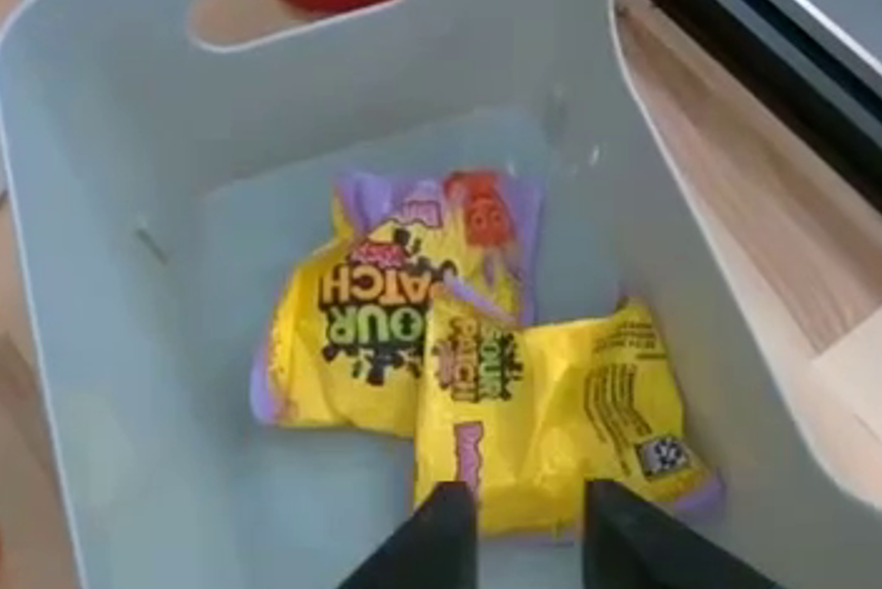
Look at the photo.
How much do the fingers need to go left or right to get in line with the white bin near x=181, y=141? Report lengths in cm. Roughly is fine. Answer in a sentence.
The left-right offset of the white bin near x=181, y=141 with respect to the end effector is 9 cm left.
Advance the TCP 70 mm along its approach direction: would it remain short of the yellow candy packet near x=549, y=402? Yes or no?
yes
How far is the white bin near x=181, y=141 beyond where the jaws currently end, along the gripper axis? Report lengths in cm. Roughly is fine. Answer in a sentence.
The along-axis distance from the fingertips to the white bin near x=181, y=141 works out to 14 cm.
